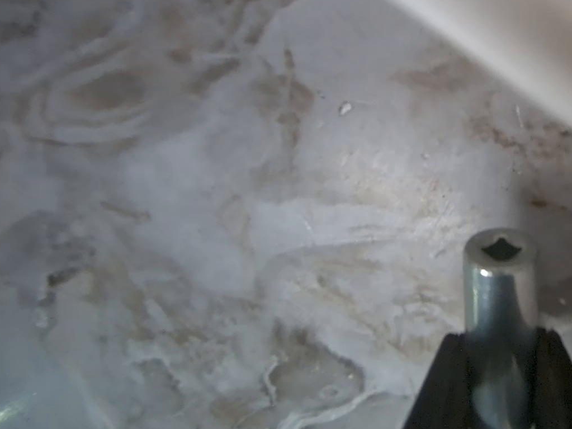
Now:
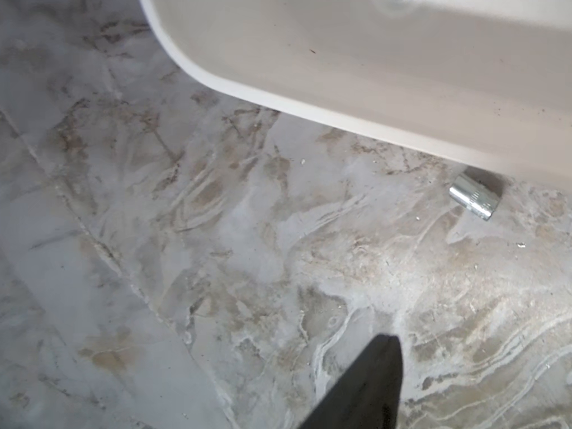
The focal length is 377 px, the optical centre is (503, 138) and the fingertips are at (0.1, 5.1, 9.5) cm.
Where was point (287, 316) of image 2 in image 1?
[244, 354]
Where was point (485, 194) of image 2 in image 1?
out of view
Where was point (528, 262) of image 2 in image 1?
out of view
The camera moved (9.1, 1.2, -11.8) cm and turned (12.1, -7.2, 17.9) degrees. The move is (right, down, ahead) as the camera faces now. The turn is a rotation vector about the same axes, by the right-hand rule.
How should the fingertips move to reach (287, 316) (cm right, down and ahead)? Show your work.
Same point in image 1: (244, 354)
Lens distortion: small
Corrected for the turn = (244, 354) rotated by (-12.1, 7.2, -17.9) degrees = (367, 529)
Shift in y = 529 − 316 = 213 px
Pixels from centre = 529 − 138 = 391 px
Depth = (focal length × move down − pixels from centre × move ahead) ÷ shift = (377 × 1.2 − 391 × (-11.8)) ÷ 213 = (452.4 − (-4613.8)) ÷ 213 = 5066.2 ÷ 213 = 23.8 cm
Right of the camera ≈ -13.6 cm
Down from the camera ≈ 10.5 cm
From the fingertips = (right, down, depth) − fingertips = (-13.6, 10.5, 23.8) − (0.1, 5.1, 9.5) = (-13.7, 5.4, 14.3) cm
If I closed now, would that point be between the fingertips? no
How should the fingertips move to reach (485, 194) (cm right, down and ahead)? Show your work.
Same point in image 1: out of view, so can't triangulate
Estimated depth ≈ 18.7 cm
Right of the camera ≈ -0.9 cm
Down from the camera ≈ 2.6 cm
From the fingertips = (right, down, depth) − fingertips = (-0.9, 2.6, 18.7) − (0.1, 5.1, 9.5) = (-1.0, -2.5, 9.2) cm
If I closed now, would that point be between the fingertips? no
